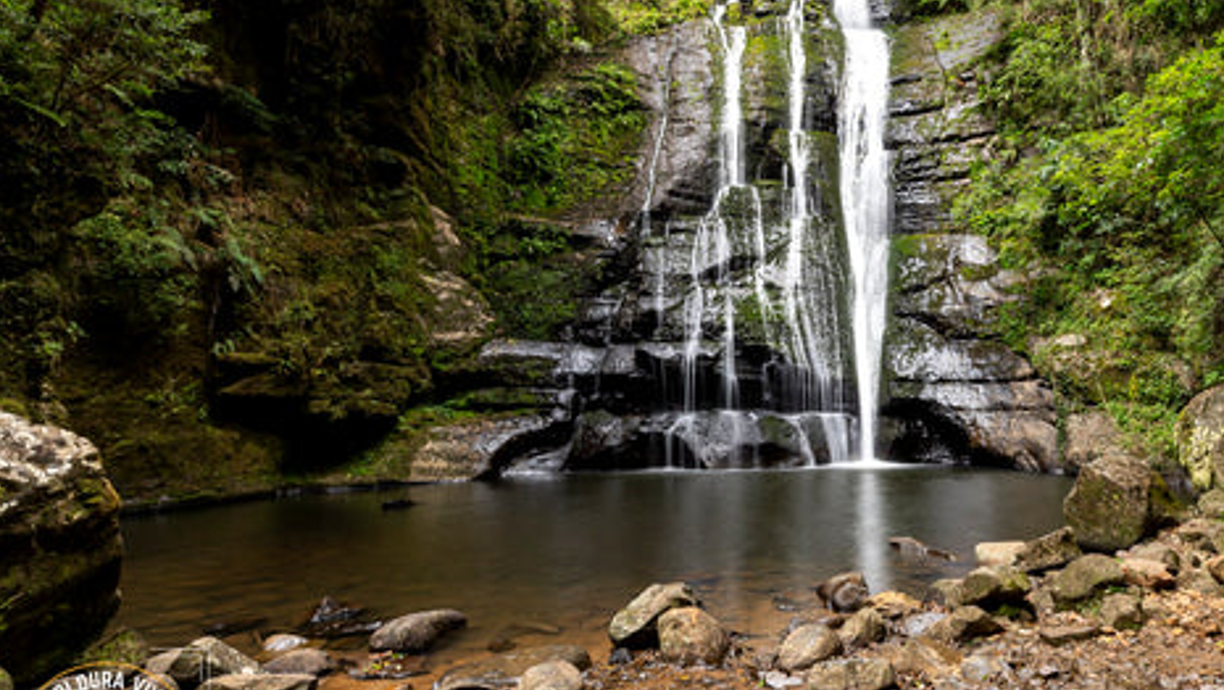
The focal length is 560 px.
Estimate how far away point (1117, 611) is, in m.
2.971
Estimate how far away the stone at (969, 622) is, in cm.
301.4
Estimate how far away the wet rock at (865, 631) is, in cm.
311.1
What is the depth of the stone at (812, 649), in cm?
285.5
